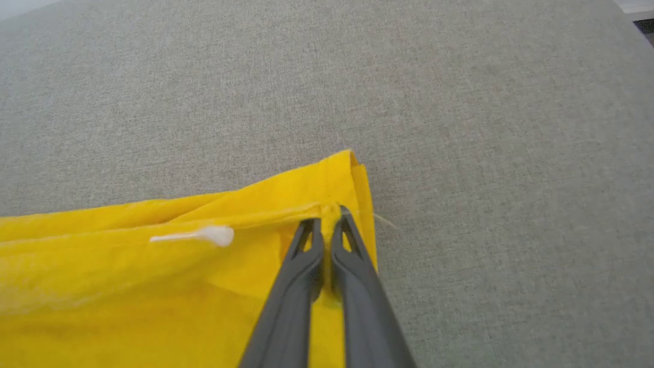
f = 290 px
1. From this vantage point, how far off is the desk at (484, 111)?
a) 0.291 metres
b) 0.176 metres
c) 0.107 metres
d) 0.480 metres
b
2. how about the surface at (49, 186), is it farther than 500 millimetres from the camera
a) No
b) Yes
a
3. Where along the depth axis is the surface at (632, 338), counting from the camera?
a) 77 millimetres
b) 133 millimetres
b
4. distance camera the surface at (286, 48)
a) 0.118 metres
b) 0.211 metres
b
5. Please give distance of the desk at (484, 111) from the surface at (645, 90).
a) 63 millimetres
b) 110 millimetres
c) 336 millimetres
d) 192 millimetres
b
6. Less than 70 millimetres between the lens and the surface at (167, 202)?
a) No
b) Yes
a
